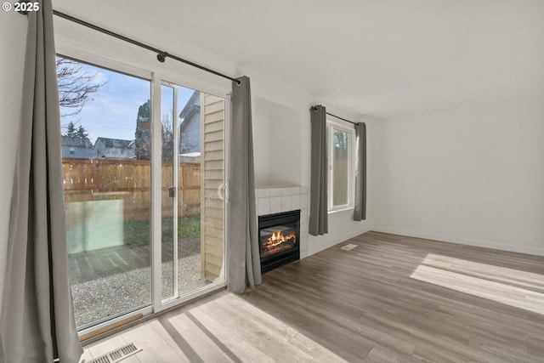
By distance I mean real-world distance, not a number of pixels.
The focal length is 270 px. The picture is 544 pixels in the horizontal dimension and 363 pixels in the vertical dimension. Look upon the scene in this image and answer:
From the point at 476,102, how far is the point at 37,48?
5539 millimetres

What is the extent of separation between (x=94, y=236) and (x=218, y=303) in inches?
48.9

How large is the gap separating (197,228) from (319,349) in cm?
154

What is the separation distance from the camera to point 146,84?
7.57 feet

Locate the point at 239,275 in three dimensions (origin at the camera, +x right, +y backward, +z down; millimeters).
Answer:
(-341, -2785, 975)

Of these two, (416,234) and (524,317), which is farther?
(416,234)

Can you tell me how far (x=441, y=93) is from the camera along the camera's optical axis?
3939 millimetres

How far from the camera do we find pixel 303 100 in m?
3.93

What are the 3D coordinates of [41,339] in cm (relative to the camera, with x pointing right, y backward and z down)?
(-137, -159, 94)

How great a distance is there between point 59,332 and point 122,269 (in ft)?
2.11

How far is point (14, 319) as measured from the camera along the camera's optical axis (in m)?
1.46

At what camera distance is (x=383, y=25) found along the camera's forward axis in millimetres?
2191

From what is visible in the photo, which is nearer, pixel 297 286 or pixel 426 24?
pixel 426 24

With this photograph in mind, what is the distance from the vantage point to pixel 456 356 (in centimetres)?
183

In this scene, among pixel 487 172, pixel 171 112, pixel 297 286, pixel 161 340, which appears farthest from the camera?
pixel 487 172

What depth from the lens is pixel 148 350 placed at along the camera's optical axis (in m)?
1.88

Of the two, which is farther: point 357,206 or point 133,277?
point 357,206

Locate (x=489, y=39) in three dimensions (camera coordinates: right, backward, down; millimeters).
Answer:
(1924, -2365, -1258)

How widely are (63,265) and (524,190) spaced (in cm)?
597

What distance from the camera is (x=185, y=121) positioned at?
261 cm

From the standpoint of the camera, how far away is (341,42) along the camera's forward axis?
2480mm

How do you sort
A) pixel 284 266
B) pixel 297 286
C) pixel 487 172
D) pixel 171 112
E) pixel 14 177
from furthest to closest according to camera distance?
pixel 487 172
pixel 284 266
pixel 297 286
pixel 171 112
pixel 14 177

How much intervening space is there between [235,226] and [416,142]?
4.28 metres
